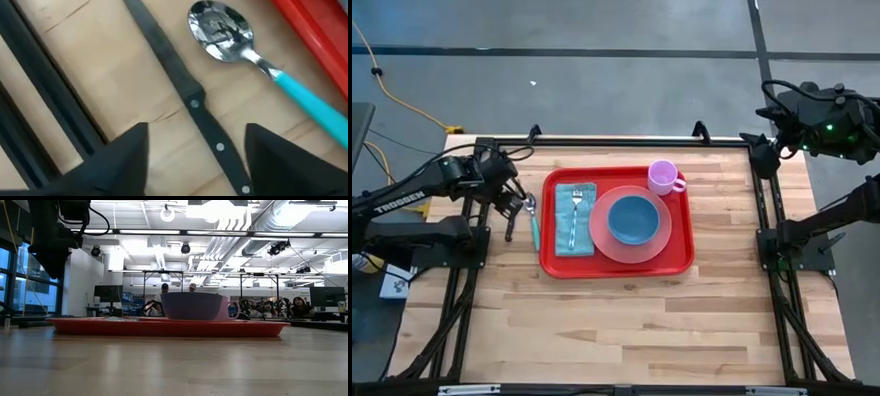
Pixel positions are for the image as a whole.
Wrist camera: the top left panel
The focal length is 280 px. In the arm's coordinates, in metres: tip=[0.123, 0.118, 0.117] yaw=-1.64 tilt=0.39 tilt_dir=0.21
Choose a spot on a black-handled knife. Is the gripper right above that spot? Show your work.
Black-handled knife: at (186, 96)
Going straight down, the gripper lands at: (205, 115)
Offset right in the image ≈ -0.015 m
Offset up in the image ≈ 0.016 m
Image right, in the arm's axes = (cos(yaw), sin(yaw)) = (cos(-1.64), sin(-1.64)) = (-0.069, -0.998)
Image up, in the arm's axes = (-sin(yaw), cos(yaw)) = (0.998, -0.069)
Move = offset right × image right + offset up × image up = -0.015 × (-0.069, -0.998) + 0.016 × (0.998, -0.069) = (0.017, 0.014) m
New position = tip + move = (0.123, 0.118) + (0.017, 0.014) = (0.140, 0.132) m
Distance to move = √(0.017² + 0.014²) = 0.022 m
Lined up (within 0.02 m)? 0.022 ≥ 0.02, so no
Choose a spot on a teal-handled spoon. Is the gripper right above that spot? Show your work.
Teal-handled spoon: at (277, 77)
Going straight down, the gripper lands at: (205, 115)
Offset right in the image ≈ 0.056 m
Offset up in the image ≈ 0.030 m
Image right, in the arm's axes = (cos(yaw), sin(yaw)) = (cos(-1.64), sin(-1.64)) = (-0.069, -0.998)
Image up, in the arm's axes = (-sin(yaw), cos(yaw)) = (0.998, -0.069)
Move = offset right × image right + offset up × image up = 0.056 × (-0.069, -0.998) + 0.030 × (0.998, -0.069) = (0.026, -0.058) m
New position = tip + move = (0.123, 0.118) + (0.026, -0.058) = (0.149, 0.060) m
Distance to move = √(0.026² + (-0.058)²) = 0.064 m
Lined up (within 0.02 m)? 0.064 ≥ 0.02, so no
